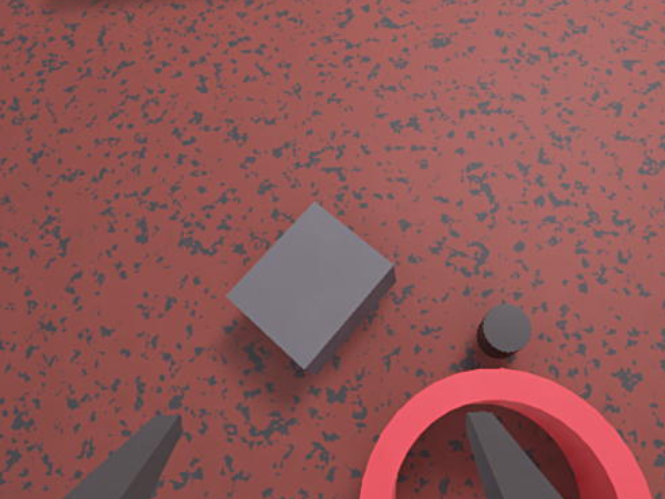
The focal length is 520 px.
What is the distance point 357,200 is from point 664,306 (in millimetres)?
153

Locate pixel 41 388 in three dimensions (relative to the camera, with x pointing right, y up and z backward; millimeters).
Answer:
(-135, -64, -264)

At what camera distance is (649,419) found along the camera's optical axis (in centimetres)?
21.7

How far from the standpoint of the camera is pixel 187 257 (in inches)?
10.74

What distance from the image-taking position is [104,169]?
0.296 meters

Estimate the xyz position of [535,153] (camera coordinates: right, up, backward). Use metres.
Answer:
(0.106, 0.050, -0.261)

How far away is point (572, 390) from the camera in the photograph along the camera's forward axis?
22.5 cm

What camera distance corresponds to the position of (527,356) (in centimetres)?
23.3

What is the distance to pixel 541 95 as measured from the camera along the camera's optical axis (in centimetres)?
27.0

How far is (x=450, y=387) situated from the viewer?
0.619ft

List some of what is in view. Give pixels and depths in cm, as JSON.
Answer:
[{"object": "cap", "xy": [503, 331], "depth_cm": 21.2}, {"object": "block", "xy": [314, 288], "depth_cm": 22.7}]

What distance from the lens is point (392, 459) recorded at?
18.5cm
